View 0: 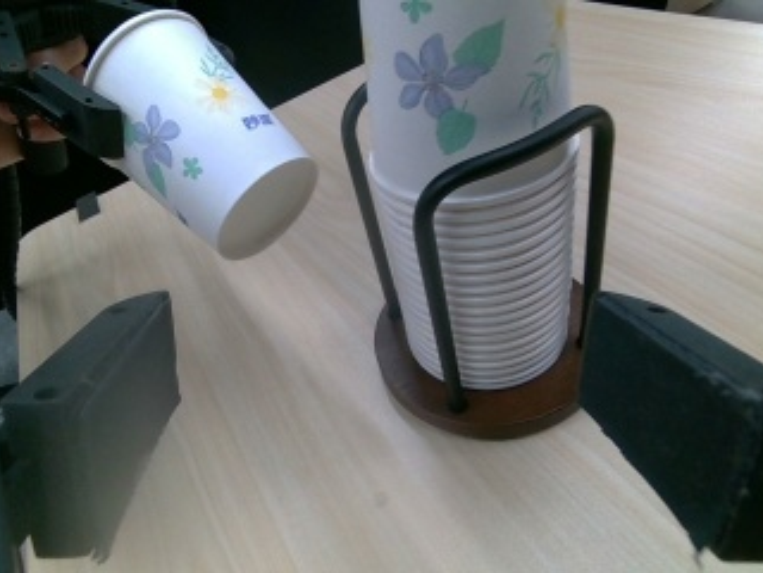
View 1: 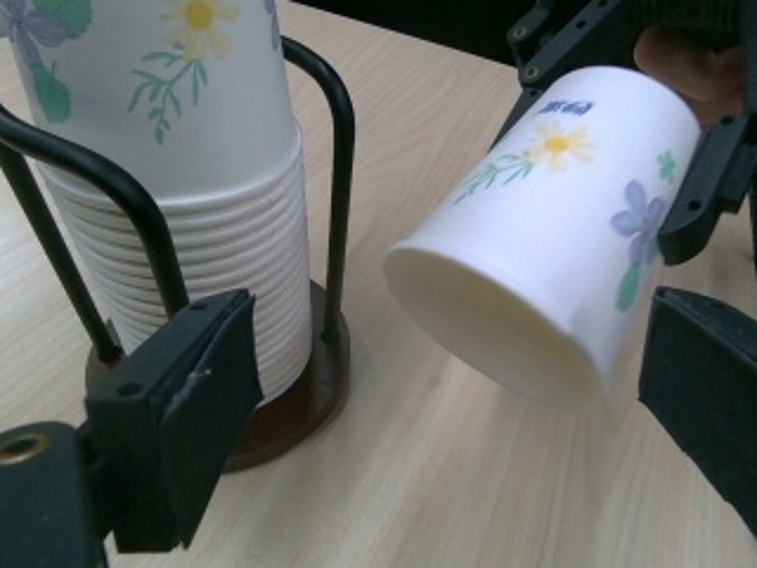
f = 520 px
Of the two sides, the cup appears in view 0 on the left.
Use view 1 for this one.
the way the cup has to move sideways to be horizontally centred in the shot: left.
